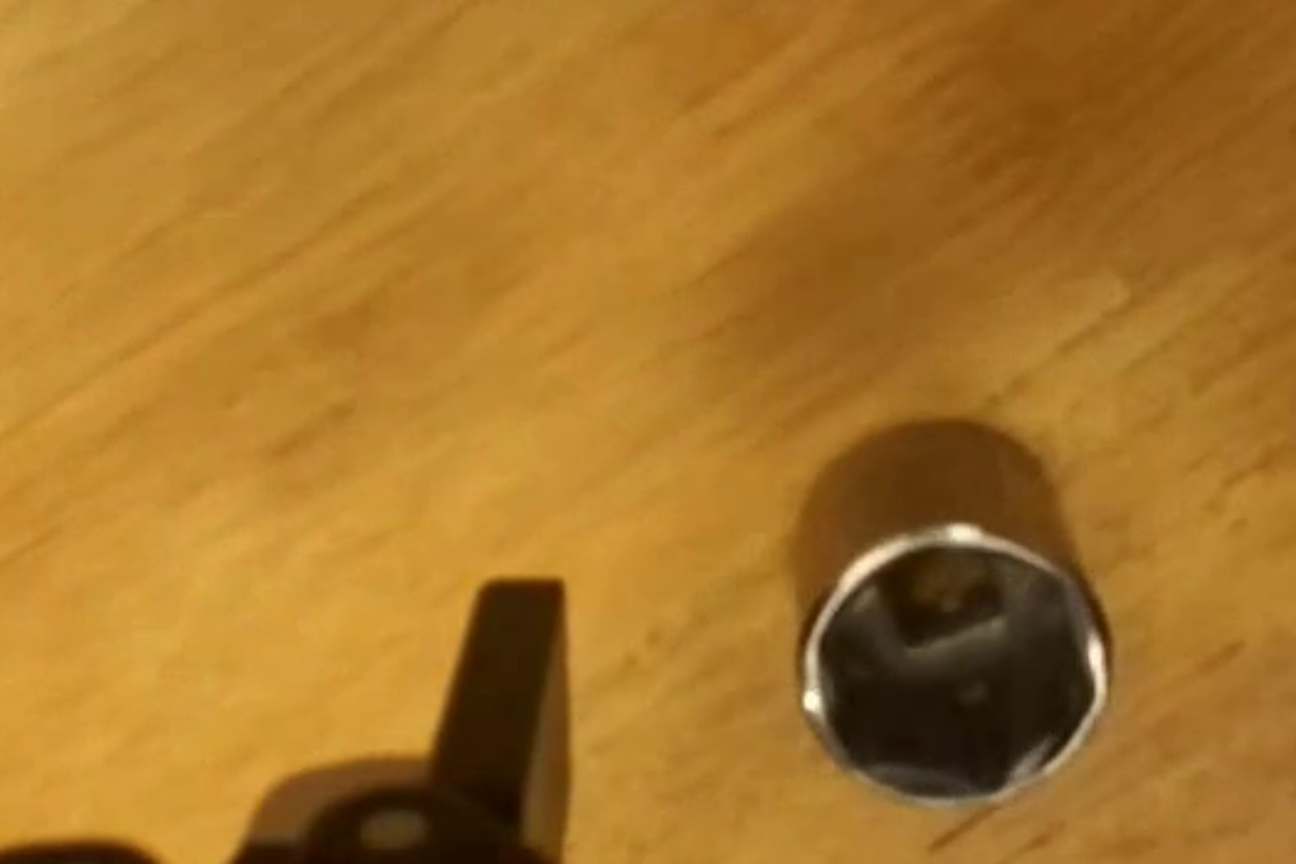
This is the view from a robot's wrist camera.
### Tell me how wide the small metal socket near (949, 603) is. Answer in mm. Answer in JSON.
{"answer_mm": 25}

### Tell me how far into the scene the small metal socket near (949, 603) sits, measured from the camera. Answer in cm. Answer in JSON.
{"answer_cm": 16.1}

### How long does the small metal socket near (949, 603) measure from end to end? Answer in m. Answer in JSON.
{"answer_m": 0.036}

